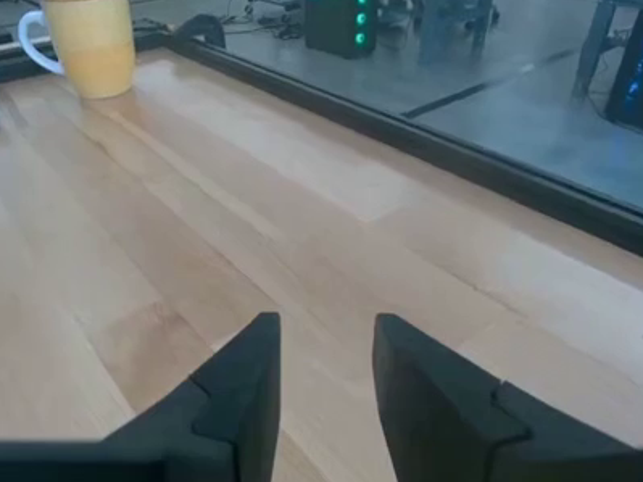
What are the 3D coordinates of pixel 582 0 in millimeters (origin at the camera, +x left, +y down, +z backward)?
(-1601, -1478, -3393)

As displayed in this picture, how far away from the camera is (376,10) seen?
3.38m

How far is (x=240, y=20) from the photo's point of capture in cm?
387.6

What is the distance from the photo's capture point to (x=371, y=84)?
10.246ft

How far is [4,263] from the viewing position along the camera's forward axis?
12.65 inches

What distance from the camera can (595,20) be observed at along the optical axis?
9.578 ft

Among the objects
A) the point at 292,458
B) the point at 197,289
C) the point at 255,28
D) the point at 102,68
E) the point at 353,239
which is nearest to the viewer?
the point at 292,458

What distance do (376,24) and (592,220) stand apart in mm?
3358

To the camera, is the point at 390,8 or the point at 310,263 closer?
the point at 310,263

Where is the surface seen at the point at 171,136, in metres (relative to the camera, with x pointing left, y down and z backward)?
(0.140, -0.098, -0.482)

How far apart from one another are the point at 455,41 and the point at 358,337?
12.278 feet

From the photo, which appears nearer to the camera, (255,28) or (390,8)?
(390,8)

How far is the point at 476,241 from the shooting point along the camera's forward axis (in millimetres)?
348

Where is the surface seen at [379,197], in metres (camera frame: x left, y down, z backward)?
(-0.042, -0.032, -0.392)

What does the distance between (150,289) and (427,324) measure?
6.32 inches

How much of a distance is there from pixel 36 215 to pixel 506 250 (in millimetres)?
328

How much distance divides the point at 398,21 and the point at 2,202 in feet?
11.61

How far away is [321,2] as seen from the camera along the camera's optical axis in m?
3.42

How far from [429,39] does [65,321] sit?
3.49m

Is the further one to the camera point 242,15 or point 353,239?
point 242,15

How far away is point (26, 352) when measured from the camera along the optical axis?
0.857 ft

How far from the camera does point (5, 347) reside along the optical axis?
0.26 metres

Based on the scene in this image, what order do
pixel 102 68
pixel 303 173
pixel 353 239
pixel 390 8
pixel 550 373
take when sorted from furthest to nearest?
pixel 390 8 > pixel 102 68 > pixel 303 173 > pixel 353 239 > pixel 550 373
